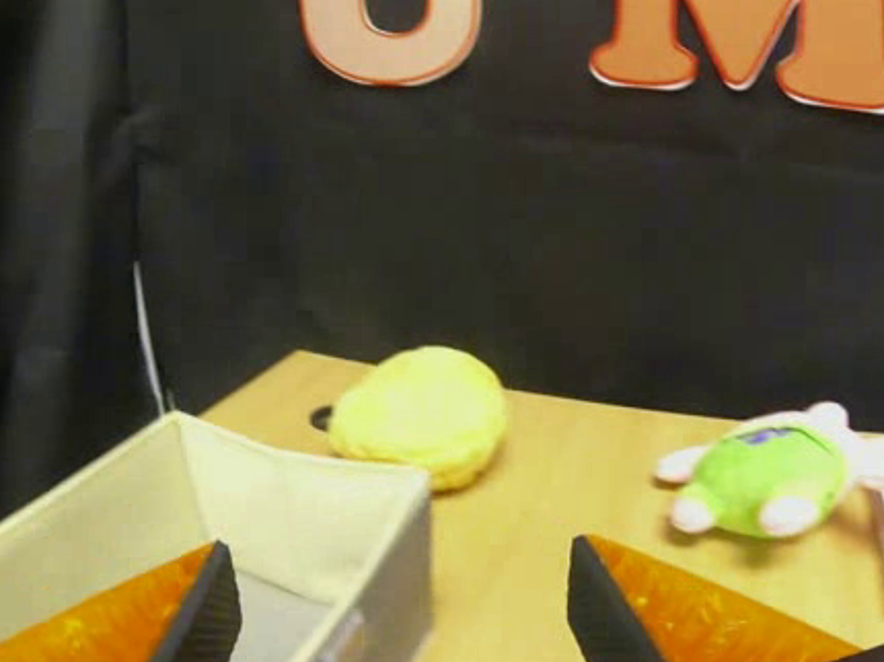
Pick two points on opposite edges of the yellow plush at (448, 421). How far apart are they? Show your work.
Real span ~ 14.4 cm
Edges: (354, 385), (500, 441)
Apparent span = sqrt((500 - 354)**2 + (441 - 385)**2) = 156 px
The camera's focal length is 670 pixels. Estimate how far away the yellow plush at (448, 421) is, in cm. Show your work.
Distance = focal length * real span / apparent span = 670 * 14.4 / 156 = 61.8 cm
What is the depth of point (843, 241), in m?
0.643
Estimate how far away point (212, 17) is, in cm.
91.5
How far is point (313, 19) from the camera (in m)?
0.853
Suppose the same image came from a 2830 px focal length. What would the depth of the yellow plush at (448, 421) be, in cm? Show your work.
Distance = focal length * real span / apparent span = 2830 * 14.4 / 156 = 261.2 cm
